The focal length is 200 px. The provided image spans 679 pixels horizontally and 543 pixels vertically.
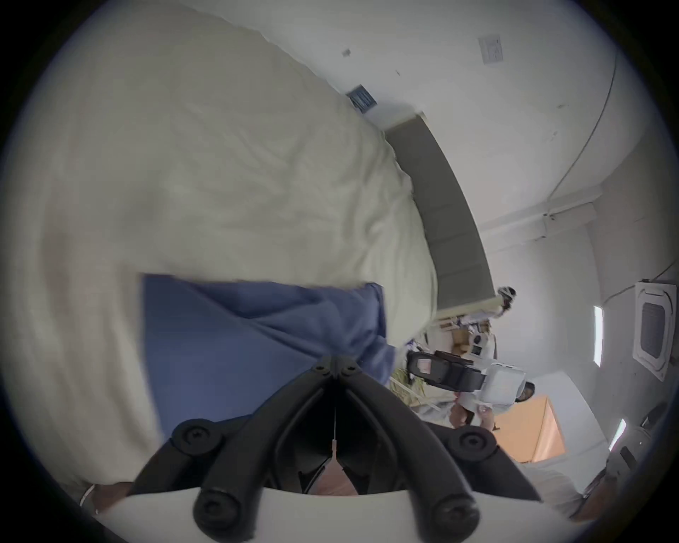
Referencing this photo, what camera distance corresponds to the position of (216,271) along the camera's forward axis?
0.195m

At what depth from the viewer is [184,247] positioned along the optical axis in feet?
0.557

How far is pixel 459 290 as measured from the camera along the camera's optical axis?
0.835 metres

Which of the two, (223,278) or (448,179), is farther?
(448,179)

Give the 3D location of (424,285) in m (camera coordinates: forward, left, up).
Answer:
(0.779, -0.350, -0.056)

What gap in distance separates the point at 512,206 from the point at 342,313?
4.300 m

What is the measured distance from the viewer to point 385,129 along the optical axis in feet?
3.603

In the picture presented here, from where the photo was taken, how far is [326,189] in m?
0.417

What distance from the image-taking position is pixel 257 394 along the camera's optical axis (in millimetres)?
183

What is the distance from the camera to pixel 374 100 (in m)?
0.895

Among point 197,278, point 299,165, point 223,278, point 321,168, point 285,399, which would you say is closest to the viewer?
point 285,399

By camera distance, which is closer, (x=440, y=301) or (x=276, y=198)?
(x=276, y=198)

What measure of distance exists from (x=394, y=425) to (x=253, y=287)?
8.45 inches

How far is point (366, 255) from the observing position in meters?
0.471

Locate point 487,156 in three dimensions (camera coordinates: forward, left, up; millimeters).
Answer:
(1488, -1543, 1217)

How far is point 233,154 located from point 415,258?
0.725 metres

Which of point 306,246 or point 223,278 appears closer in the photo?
point 223,278

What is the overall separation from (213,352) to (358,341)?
0.218 metres

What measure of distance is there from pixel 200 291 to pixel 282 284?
0.108 meters

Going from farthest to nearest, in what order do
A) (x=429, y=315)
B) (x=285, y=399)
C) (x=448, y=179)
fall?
(x=448, y=179)
(x=429, y=315)
(x=285, y=399)

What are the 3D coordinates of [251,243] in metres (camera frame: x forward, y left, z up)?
(0.243, 0.114, 0.037)

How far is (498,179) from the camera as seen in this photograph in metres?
1.945

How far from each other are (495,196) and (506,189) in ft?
0.729
